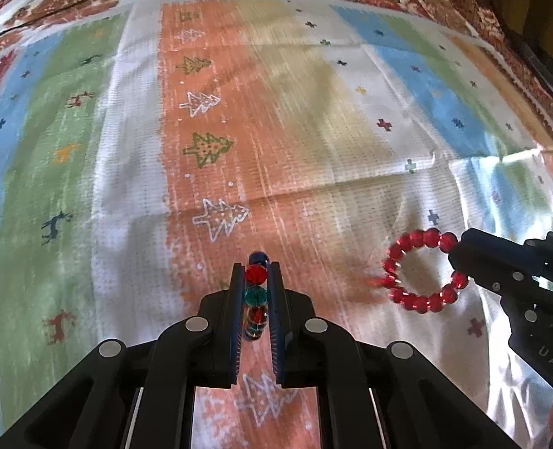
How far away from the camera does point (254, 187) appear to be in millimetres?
226

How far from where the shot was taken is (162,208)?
205 mm

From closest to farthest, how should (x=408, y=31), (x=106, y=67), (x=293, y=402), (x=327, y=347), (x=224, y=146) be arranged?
(x=327, y=347) < (x=293, y=402) < (x=224, y=146) < (x=106, y=67) < (x=408, y=31)

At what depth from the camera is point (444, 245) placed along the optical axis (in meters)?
0.15

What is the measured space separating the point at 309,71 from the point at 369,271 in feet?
0.79

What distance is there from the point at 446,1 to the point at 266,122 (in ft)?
3.03

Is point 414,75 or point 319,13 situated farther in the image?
point 319,13

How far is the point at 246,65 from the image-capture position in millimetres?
291

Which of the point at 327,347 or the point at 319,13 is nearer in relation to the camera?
the point at 327,347

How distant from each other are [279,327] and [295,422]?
12.9 centimetres

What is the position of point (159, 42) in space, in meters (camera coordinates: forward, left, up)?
(0.290, 0.153, 0.242)

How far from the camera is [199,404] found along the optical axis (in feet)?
0.49

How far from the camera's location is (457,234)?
23.7 centimetres

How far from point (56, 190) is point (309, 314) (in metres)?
0.24

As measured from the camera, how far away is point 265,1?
38.2 cm

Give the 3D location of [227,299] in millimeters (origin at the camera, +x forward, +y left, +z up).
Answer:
(93, 17, -26)

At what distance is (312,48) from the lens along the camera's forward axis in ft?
1.07

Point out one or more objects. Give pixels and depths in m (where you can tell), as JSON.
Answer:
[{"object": "multicolour bead bracelet", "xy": [256, 298]}, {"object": "red bracelet", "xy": [418, 268]}, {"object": "striped cloth", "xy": [115, 178], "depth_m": 0.207}]
